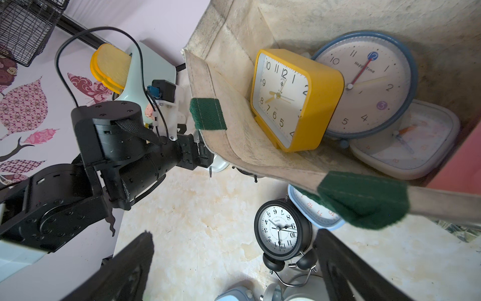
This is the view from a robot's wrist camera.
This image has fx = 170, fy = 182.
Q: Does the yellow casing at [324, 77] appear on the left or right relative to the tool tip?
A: right
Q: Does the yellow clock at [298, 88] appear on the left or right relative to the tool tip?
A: right
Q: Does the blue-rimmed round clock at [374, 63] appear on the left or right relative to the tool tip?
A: right
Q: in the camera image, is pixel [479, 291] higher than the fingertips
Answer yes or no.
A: no
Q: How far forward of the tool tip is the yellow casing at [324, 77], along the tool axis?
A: approximately 12.5cm
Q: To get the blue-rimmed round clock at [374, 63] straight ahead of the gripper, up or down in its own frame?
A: up
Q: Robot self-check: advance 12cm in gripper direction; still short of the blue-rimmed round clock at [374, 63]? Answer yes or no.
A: yes
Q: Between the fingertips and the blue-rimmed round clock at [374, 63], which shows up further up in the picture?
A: the blue-rimmed round clock at [374, 63]
